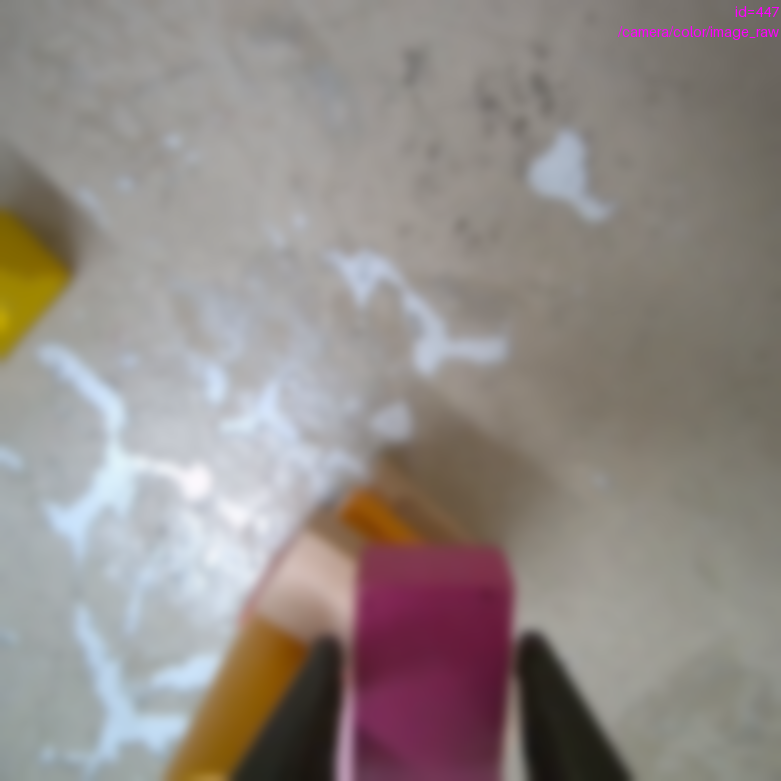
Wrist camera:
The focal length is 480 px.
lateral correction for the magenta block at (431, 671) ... 0.2 centimetres right
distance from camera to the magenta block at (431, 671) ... 8.9 centimetres
